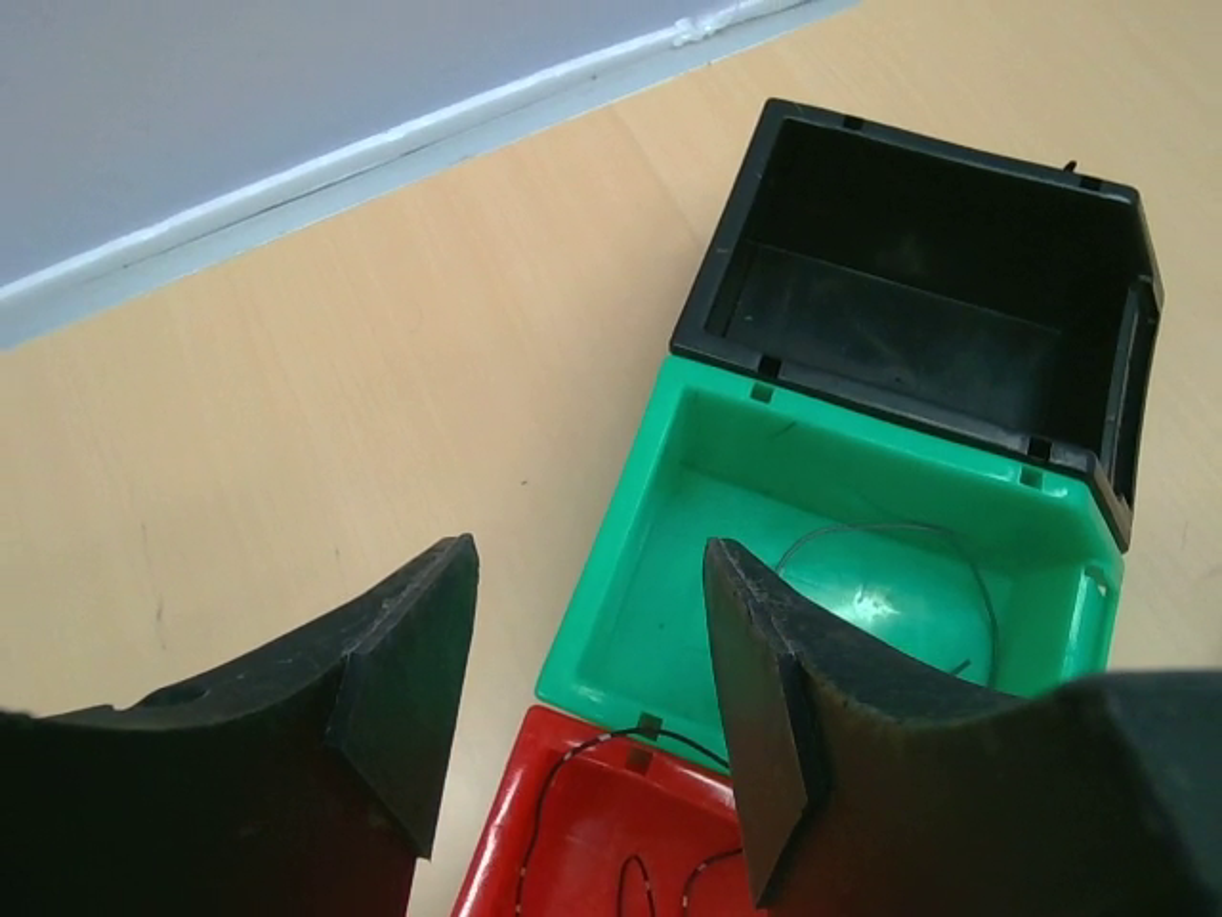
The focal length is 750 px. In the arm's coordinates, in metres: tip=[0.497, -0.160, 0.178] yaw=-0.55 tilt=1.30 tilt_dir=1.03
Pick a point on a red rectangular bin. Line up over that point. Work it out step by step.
Red rectangular bin: pixel (634, 812)
Spot straight below the gripper: (620, 667)
Gap right in the image: about 0.005 m
Gap up in the image: about -0.052 m
Image right, in the arm's axes = (cos(yaw), sin(yaw)) = (cos(-0.55), sin(-0.55)) = (0.853, -0.523)
Image up, in the arm's axes = (-sin(yaw), cos(yaw)) = (0.523, 0.853)
Move = gap right * image right + gap up * image up = 0.005 * (0.853, -0.523) + (-0.052) * (0.523, 0.853) = (-0.023, -0.047) m
Target = tip + move = (0.497, -0.160) + (-0.023, -0.047) = (0.474, -0.207) m
Distance to move = sqrt((-0.023)^2 + (-0.047)^2) = 0.052 m
Lined up already (within 0.02 m)? 0.052 >= 0.02, so no
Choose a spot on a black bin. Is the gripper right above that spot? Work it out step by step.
Black bin: pixel (951, 291)
Spot straight below the gripper: (620, 667)
Gap right in the image: about 0.152 m
Gap up in the image: about 0.161 m
Image right, in the arm's axes = (cos(yaw), sin(yaw)) = (cos(-0.55), sin(-0.55)) = (0.853, -0.523)
Image up, in the arm's axes = (-sin(yaw), cos(yaw)) = (0.523, 0.853)
Move = gap right * image right + gap up * image up = 0.152 * (0.853, -0.523) + 0.161 * (0.523, 0.853) = (0.214, 0.058) m
Target = tip + move = (0.497, -0.160) + (0.214, 0.058) = (0.711, -0.102) m
Distance to move = sqrt(0.214^2 + 0.058^2) = 0.222 m
Lined up (within 0.02 m)? 0.222 >= 0.02, so no
